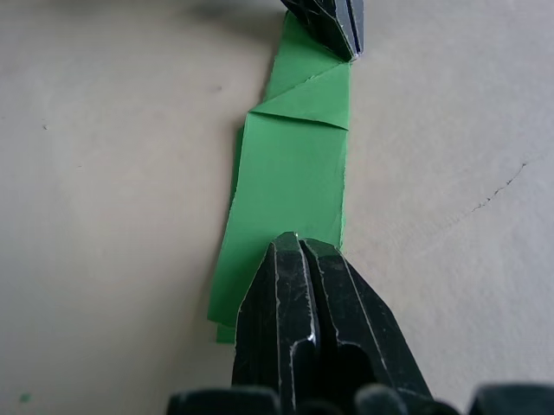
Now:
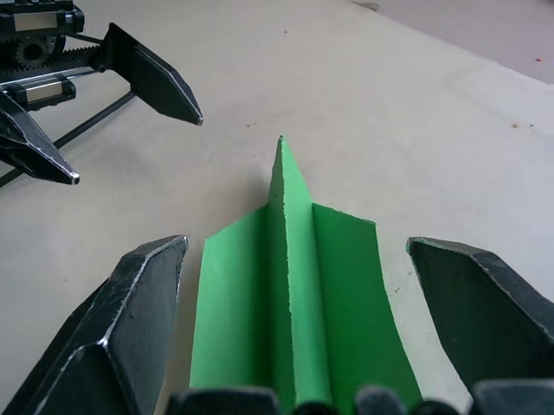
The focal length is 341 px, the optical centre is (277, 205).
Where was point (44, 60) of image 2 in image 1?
out of view
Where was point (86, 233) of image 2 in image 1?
[64, 67]
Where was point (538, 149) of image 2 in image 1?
out of view
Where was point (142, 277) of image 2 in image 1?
on the gripper
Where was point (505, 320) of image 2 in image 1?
on the gripper
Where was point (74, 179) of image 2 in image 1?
moved
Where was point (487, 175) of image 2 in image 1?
out of view
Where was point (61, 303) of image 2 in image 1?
[33, 156]
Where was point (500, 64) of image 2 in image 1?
out of view
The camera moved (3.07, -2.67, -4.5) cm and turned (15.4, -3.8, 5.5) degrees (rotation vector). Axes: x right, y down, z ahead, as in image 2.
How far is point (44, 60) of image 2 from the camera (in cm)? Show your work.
Same point in image 1: out of view, so can't triangulate
Depth ≈ 16.6 cm
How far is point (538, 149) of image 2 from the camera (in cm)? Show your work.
Same point in image 1: out of view, so can't triangulate
Depth ≈ 19.1 cm
